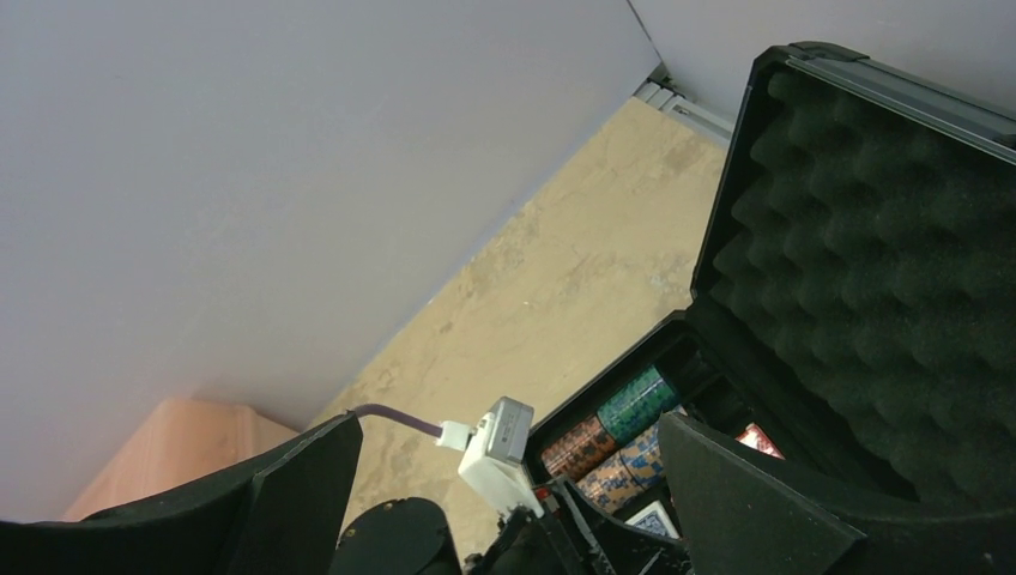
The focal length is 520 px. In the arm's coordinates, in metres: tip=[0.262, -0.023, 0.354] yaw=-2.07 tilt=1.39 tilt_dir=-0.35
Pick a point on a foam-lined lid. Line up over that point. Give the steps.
Foam-lined lid: pixel (858, 256)
Spot straight below the gripper: (805, 556)
Offset right in the picture ≈ 0.103 m
Offset up in the picture ≈ 0.138 m
Picture right, in the arm's axes = (cos(yaw), sin(yaw)) = (cos(-2.07), sin(-2.07)) = (-0.479, -0.878)
Picture up, in the arm's axes = (-sin(yaw), cos(yaw)) = (0.878, -0.479)
Move = offset right * picture right + offset up * picture up = 0.103 * (-0.479, -0.878) + 0.138 * (0.878, -0.479) = (0.072, -0.157) m
Target = tip + move = (0.262, -0.023) + (0.072, -0.157) = (0.334, -0.180) m
Length of the move = sqrt(0.072^2 + (-0.157)^2) = 0.173 m
Lined up already (within 0.02 m)? 0.173 >= 0.02, so no
